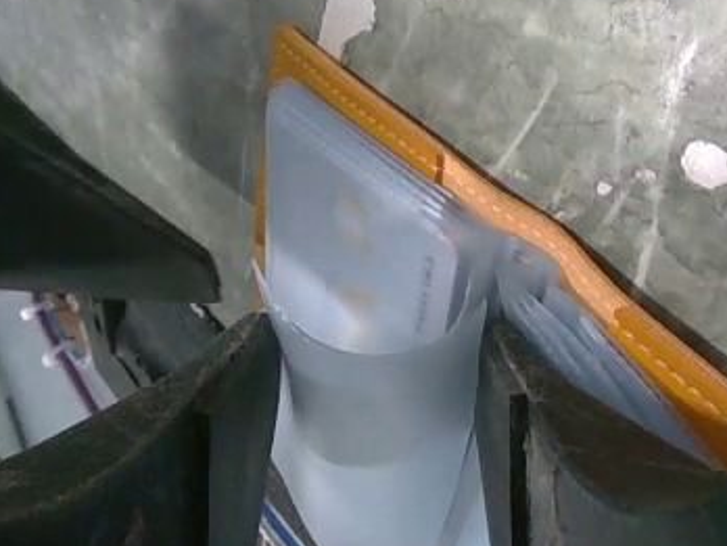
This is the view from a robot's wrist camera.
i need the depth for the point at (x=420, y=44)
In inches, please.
5.6 in
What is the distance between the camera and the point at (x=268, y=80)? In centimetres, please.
19.1 cm
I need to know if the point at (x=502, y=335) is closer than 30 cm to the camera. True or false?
true
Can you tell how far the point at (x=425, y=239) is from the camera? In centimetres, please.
14.2 cm
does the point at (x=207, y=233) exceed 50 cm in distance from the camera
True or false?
false
